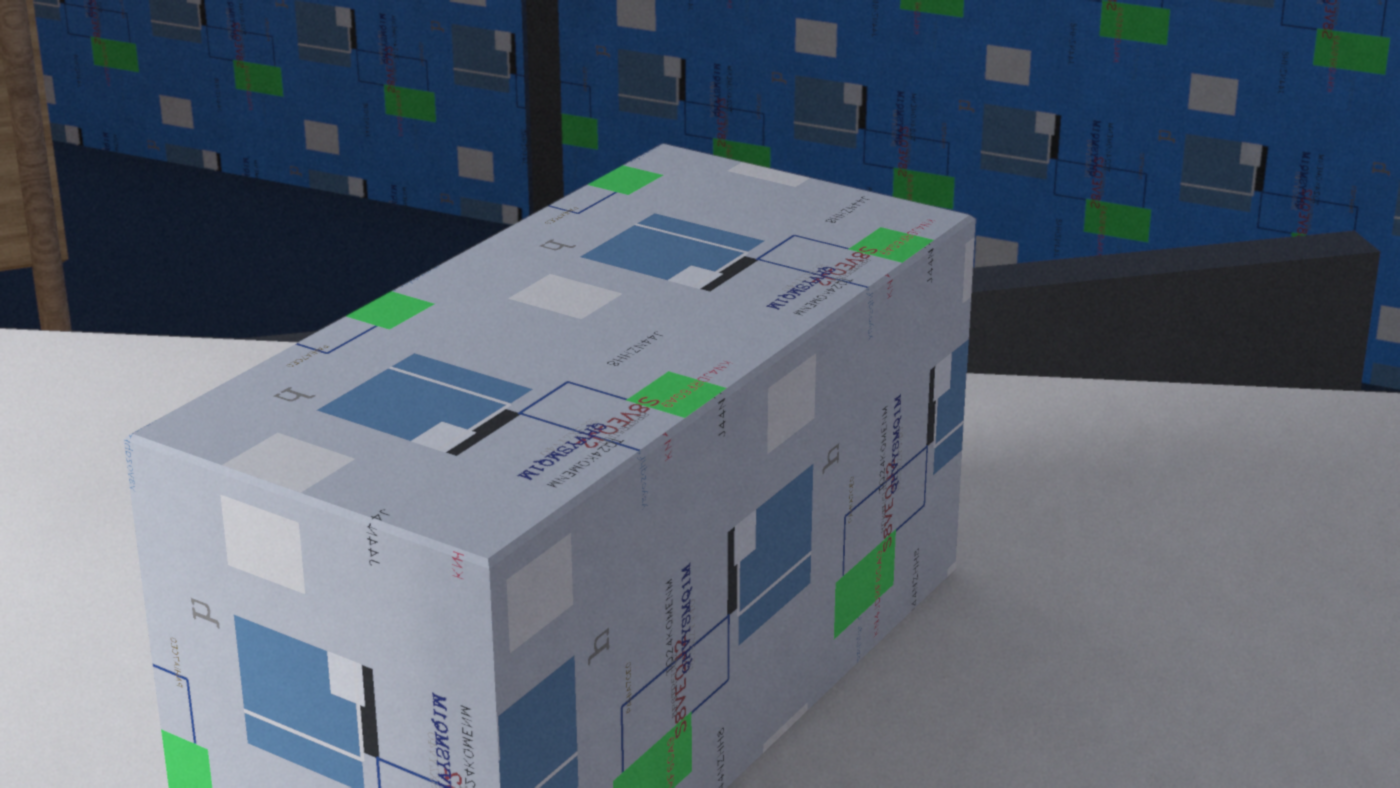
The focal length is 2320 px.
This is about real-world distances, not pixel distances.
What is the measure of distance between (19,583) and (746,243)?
5.78 inches

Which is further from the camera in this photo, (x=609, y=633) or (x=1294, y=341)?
(x=1294, y=341)

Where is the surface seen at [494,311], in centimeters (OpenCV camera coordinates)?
(-3.1, -1.2, 35.1)

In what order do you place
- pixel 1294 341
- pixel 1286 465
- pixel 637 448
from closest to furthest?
pixel 637 448 < pixel 1286 465 < pixel 1294 341

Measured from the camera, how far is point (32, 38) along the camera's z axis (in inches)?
83.97

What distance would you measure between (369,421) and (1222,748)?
0.148 m

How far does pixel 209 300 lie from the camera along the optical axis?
3.439 metres

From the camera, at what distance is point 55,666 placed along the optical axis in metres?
0.390

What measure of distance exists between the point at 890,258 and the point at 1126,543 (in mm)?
89

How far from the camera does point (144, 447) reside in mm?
314

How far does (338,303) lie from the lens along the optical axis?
11.250 feet

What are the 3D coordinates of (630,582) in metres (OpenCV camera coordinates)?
(-0.009, 0.026, 0.317)

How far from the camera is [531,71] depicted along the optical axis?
309.3 cm

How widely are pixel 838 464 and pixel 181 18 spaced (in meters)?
3.602

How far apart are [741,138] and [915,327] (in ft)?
10.158

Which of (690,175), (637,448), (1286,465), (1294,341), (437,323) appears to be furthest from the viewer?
(1294,341)

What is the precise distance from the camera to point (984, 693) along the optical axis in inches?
15.06

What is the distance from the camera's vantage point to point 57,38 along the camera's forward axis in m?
3.932

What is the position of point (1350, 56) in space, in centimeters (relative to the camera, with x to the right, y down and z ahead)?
(84.6, -43.9, 301.3)

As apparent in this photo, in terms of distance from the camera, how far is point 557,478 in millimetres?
305

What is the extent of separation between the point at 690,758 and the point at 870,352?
0.228 feet

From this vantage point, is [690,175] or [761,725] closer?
[761,725]

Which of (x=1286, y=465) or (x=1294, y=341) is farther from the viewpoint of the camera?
(x=1294, y=341)
